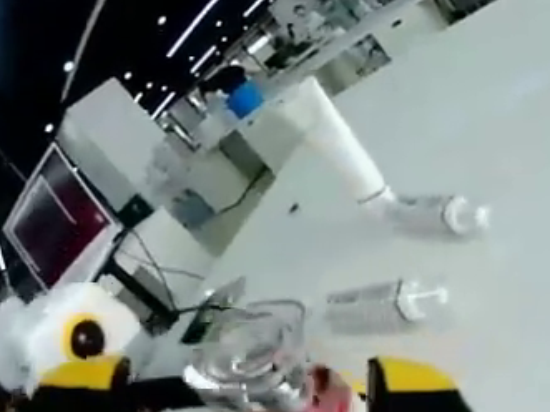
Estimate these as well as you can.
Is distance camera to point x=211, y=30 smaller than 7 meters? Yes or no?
yes
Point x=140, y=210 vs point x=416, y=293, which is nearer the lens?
point x=416, y=293
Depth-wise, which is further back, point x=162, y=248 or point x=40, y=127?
point x=40, y=127
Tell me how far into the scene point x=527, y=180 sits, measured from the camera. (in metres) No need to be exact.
approx. 0.3 meters
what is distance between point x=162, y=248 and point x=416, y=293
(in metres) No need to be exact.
approx. 2.0 meters
